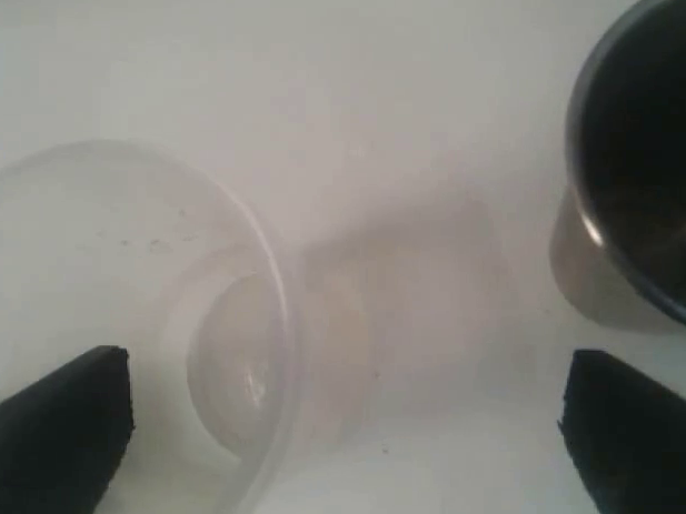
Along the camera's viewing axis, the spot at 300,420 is 26.3 cm out.
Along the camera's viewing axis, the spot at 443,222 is 26.2 cm out.
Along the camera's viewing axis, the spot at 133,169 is 30.4 cm out.
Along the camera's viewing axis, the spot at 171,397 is 27.5 cm out.
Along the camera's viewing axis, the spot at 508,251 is 24.7 cm out.
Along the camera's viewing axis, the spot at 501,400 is 23.7 cm out.
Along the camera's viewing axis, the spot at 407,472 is 24.6 cm out.
